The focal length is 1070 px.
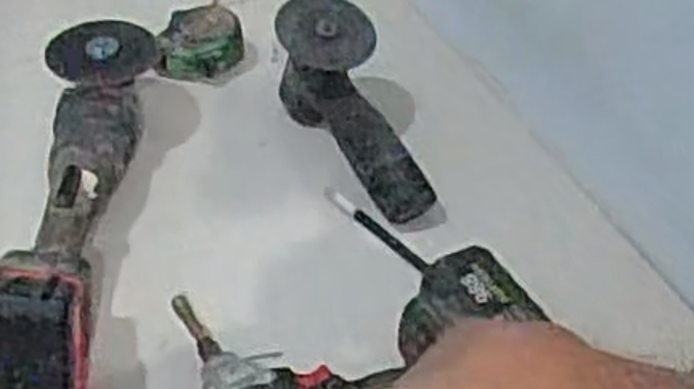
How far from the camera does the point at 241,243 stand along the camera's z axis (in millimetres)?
914

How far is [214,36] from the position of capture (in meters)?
1.02

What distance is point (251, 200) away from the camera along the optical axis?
0.94 m

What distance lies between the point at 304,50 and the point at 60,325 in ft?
1.10

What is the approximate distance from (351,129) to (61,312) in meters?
0.32

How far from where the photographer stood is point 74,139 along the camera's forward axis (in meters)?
0.87

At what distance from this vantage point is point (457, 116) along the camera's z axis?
104.0cm

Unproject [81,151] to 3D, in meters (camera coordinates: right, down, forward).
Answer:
(-0.219, -0.035, 0.870)

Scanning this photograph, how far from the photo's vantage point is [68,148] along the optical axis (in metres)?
0.87

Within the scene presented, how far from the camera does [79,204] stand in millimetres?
845

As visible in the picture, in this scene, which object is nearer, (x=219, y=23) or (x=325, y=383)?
(x=325, y=383)

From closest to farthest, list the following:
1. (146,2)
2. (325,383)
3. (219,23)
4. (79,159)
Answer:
(325,383) < (79,159) < (219,23) < (146,2)

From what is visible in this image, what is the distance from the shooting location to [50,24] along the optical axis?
3.812 feet

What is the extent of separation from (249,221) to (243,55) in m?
0.19

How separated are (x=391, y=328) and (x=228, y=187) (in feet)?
0.66

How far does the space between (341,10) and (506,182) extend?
22.7 centimetres

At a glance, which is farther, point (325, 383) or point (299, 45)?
point (299, 45)

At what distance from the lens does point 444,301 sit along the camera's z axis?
0.79 metres

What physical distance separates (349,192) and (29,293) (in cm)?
31.3

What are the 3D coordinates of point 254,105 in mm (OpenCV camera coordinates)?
(-89, -86, 1028)

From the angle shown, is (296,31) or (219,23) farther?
(219,23)

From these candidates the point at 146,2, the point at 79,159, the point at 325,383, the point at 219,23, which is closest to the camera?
the point at 325,383

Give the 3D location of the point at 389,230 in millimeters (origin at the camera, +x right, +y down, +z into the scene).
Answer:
(35, 30, 927)
